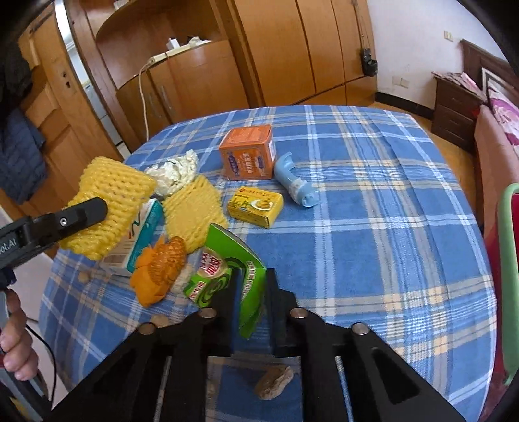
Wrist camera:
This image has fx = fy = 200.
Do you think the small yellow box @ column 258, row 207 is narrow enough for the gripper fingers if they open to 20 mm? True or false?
False
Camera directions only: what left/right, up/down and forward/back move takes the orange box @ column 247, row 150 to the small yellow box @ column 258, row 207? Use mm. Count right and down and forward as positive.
(10, 56, -22)
